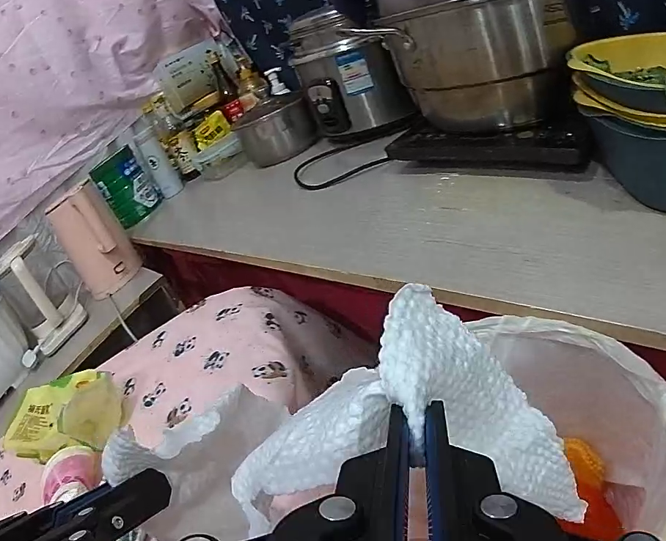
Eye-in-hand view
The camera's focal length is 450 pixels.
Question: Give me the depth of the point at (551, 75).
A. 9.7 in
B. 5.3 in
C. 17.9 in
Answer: C

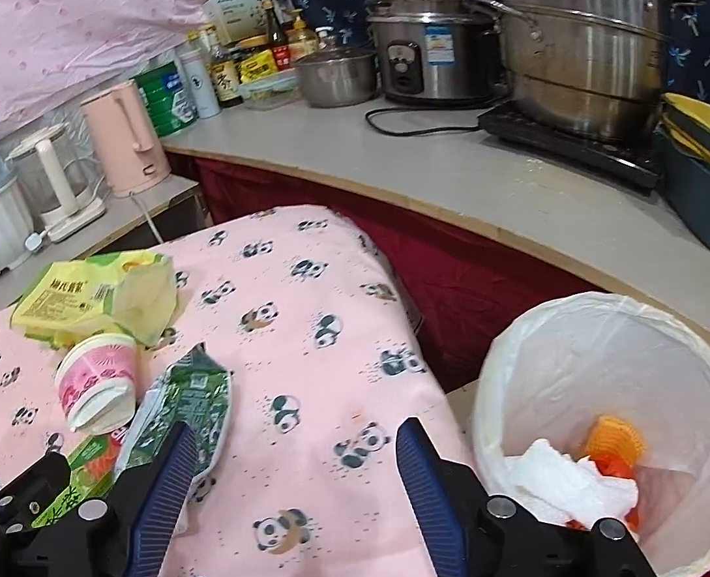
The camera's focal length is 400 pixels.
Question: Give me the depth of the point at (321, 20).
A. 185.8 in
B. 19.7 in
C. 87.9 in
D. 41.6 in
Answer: D

